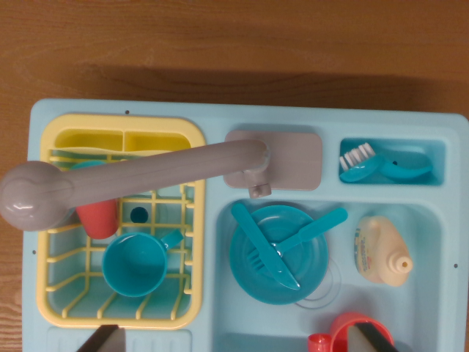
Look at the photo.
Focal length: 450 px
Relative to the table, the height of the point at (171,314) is 105 millimeters.
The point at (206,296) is 92 millimeters above the table.
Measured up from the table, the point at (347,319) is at 53 millimeters.
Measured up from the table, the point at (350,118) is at 96 millimeters.
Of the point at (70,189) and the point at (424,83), the point at (424,83) is lower.
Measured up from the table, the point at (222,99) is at 0 millimeters.
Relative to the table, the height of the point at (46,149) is 100 millimeters.
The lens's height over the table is 488 millimeters.
